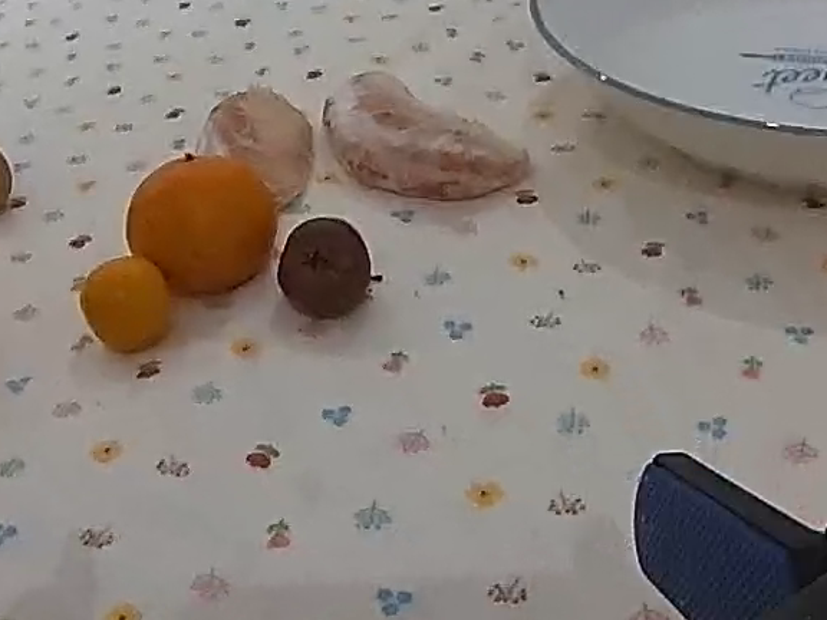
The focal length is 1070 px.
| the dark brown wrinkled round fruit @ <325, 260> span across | 0.025 m. |
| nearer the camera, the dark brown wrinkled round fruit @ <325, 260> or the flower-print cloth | The flower-print cloth. |
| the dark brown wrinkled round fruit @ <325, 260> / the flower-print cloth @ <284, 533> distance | 0.082 m. |
